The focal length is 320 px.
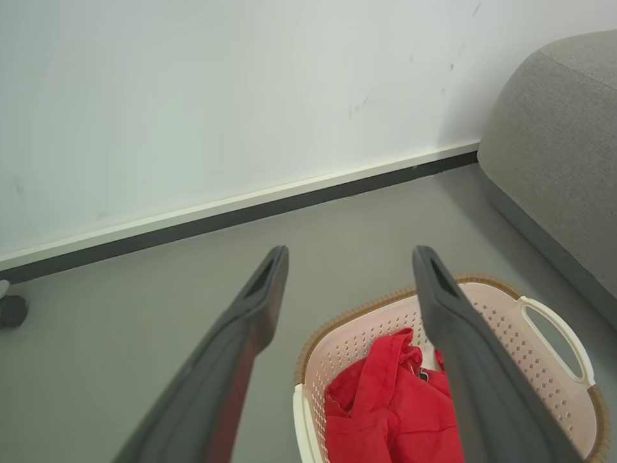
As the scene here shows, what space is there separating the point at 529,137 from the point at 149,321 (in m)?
0.699

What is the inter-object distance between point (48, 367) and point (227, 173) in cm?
43.0

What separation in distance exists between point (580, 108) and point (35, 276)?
3.165 feet

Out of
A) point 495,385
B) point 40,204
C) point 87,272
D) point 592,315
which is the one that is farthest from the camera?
point 87,272

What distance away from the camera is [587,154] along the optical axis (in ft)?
1.210

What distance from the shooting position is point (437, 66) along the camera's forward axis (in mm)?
562

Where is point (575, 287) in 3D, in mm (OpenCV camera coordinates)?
(437, 91, 444)

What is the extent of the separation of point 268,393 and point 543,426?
455 millimetres

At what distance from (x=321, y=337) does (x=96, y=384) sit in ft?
1.260

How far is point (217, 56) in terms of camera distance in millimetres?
477

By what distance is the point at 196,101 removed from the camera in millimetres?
511

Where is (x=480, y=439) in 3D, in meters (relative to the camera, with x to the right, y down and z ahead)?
(0.039, 0.047, 0.063)

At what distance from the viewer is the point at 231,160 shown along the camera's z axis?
593 mm

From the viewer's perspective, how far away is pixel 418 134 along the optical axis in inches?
25.74

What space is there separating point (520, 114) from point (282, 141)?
0.408m

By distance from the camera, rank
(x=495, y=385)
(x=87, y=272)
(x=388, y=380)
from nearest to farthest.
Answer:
(x=495, y=385), (x=388, y=380), (x=87, y=272)

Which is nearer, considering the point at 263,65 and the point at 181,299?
the point at 263,65

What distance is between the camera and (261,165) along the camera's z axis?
616 mm

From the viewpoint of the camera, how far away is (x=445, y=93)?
1.978 ft

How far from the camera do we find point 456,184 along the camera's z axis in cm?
70.5

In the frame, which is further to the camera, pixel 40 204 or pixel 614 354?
pixel 40 204

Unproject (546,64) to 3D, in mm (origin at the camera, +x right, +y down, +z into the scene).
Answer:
(354, -252, 420)
